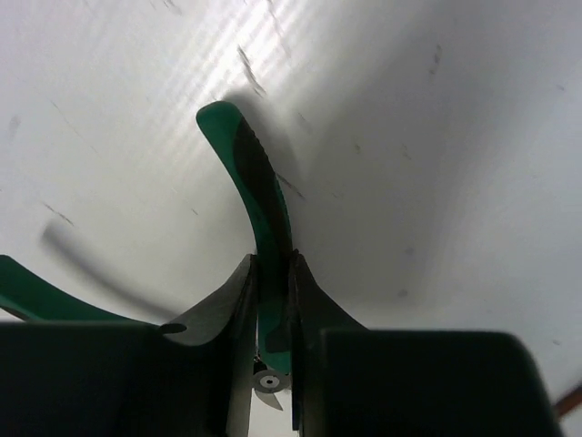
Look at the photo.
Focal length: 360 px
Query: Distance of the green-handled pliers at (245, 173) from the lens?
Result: ~123 millimeters.
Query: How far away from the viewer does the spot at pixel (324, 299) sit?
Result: ~95 millimeters.
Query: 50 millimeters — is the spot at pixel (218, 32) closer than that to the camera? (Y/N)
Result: N.
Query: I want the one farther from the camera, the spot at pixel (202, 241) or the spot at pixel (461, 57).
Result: The spot at pixel (202, 241).
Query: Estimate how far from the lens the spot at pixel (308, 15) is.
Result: ~112 millimeters.
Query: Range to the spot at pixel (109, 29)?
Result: ~120 millimeters.
